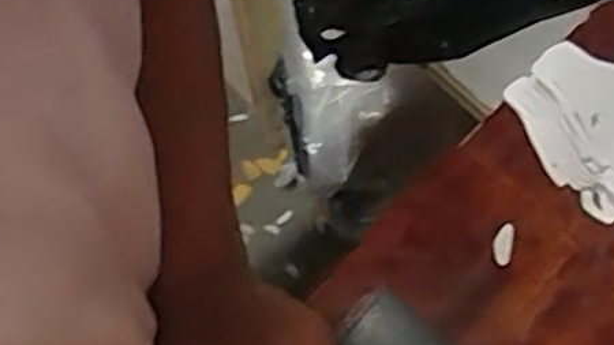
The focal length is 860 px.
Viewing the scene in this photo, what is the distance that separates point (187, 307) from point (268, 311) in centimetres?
4.6

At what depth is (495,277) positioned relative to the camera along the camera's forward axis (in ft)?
1.865

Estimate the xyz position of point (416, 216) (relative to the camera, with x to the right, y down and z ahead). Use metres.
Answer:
(0.076, 0.030, 0.590)

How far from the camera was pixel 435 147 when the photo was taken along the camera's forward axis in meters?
1.295

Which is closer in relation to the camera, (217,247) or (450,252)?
(217,247)

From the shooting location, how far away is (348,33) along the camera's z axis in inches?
33.15

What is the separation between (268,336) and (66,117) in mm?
222

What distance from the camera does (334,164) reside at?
49.71 inches

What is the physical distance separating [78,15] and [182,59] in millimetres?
207

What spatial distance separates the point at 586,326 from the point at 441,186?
141mm

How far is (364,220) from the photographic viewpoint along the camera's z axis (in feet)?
4.165

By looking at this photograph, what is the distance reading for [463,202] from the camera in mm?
605

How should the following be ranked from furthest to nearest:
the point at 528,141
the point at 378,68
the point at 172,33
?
the point at 378,68 → the point at 528,141 → the point at 172,33

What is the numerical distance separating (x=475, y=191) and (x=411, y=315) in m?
0.111

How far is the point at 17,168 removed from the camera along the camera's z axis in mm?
298

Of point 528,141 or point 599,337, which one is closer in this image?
point 599,337

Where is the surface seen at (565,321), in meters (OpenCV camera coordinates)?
(0.168, 0.097, 0.547)

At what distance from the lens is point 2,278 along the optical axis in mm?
316

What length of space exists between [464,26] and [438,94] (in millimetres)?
489

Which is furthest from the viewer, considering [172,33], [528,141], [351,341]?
[528,141]

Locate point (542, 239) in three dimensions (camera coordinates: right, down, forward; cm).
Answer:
(16.1, 4.6, 57.6)

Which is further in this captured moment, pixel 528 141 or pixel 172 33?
pixel 528 141

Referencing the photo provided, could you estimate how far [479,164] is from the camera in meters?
0.624
